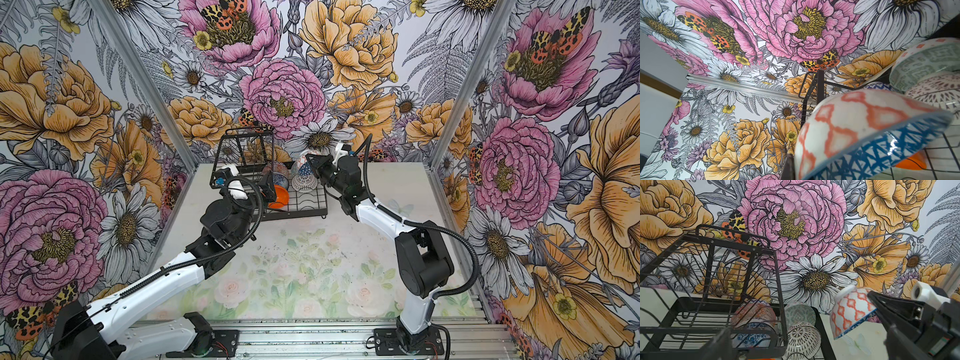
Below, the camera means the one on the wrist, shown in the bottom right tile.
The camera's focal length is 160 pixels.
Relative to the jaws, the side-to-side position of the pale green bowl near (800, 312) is 2.9cm left.
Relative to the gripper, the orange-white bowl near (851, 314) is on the right.
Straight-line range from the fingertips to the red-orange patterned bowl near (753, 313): 34.3cm.
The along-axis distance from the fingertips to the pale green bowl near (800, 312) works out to 28.3cm.
